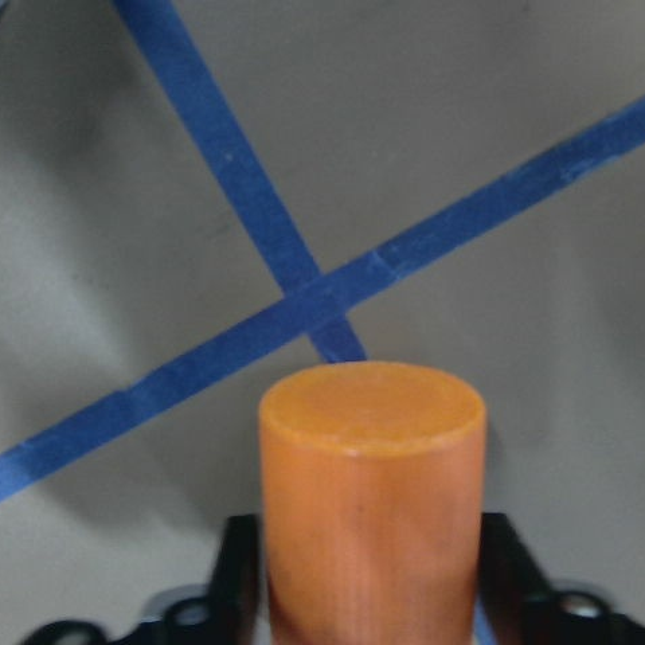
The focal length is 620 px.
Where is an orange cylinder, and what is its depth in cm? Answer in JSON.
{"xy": [371, 444], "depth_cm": 10.5}
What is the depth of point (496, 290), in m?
0.15
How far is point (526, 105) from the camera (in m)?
0.14
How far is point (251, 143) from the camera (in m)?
0.13
